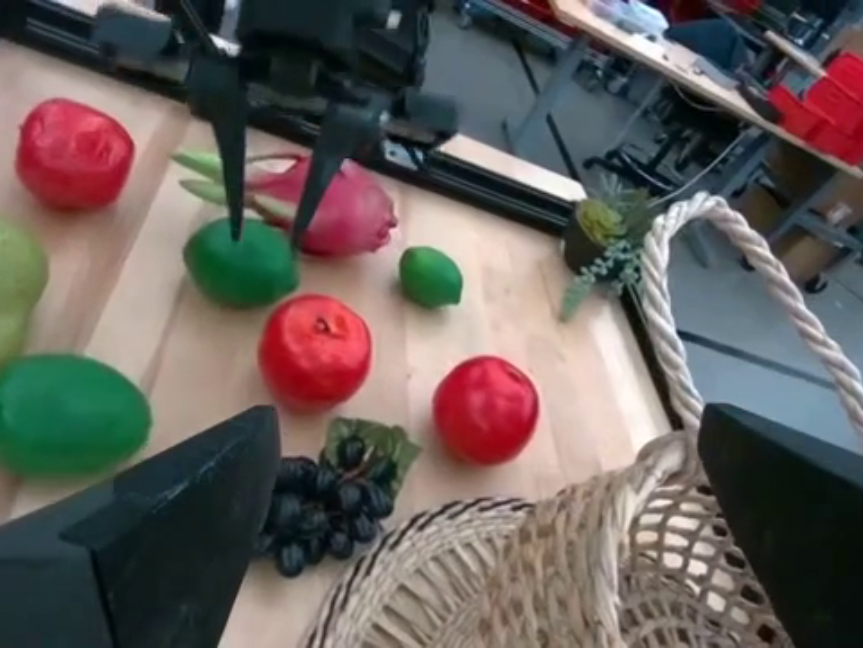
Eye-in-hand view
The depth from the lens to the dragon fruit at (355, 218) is 495 mm.
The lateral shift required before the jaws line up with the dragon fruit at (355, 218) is 77 mm left.
